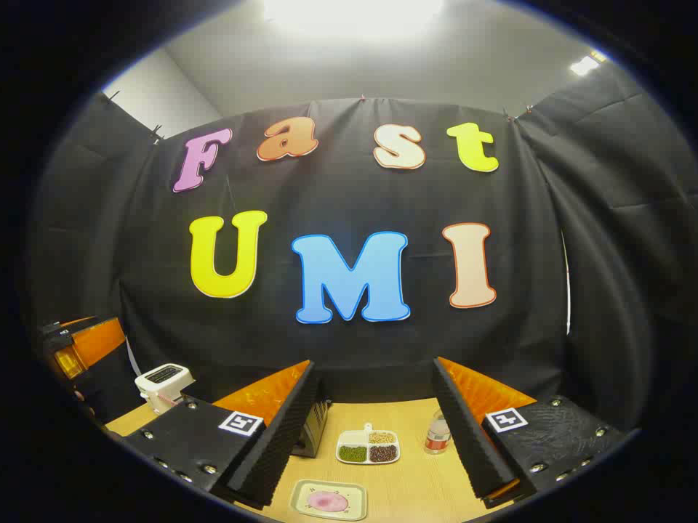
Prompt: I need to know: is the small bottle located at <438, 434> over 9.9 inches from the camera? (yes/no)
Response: Yes

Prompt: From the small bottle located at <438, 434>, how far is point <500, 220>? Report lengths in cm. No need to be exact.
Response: Roughly 70 centimeters

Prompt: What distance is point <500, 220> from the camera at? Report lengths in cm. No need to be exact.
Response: Roughly 61 centimeters

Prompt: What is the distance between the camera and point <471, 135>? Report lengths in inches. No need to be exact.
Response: Roughly 25 inches

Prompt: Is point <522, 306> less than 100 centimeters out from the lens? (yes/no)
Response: Yes

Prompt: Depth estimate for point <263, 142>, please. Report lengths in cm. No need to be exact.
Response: Roughly 67 centimeters

